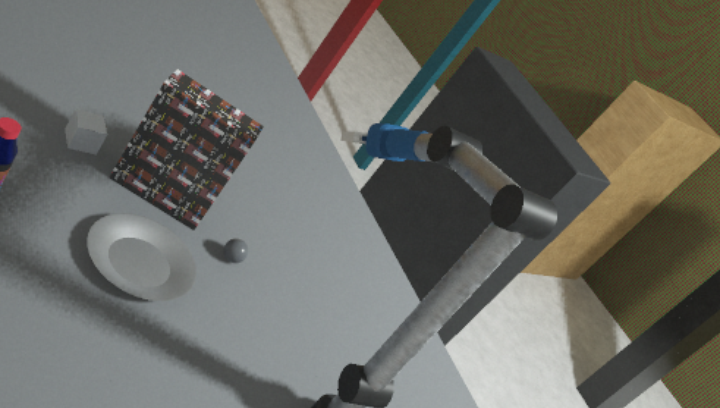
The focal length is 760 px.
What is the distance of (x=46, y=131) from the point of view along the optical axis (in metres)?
1.28

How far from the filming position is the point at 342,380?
1.12 metres

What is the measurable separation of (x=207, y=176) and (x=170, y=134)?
91 mm

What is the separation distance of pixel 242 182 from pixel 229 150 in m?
0.28

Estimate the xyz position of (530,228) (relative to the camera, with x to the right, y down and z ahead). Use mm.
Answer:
(209, 30, 937)

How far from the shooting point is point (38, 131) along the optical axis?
126.7 centimetres

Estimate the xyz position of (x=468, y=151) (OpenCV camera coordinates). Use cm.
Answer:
(15.4, -7.4, 108.0)

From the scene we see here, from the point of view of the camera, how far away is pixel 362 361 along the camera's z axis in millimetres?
1329

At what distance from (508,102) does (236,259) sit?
4.197 ft

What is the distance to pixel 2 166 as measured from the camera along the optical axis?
3.457ft

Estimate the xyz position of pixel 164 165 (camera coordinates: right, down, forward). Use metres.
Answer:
(-0.320, -0.064, 1.258)

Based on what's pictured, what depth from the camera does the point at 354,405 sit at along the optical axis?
43.74 inches

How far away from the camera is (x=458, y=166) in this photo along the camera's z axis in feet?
3.55

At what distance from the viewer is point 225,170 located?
1.25 meters

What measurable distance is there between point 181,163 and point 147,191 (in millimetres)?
87

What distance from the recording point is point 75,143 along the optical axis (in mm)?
1276

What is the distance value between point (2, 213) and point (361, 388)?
570 mm
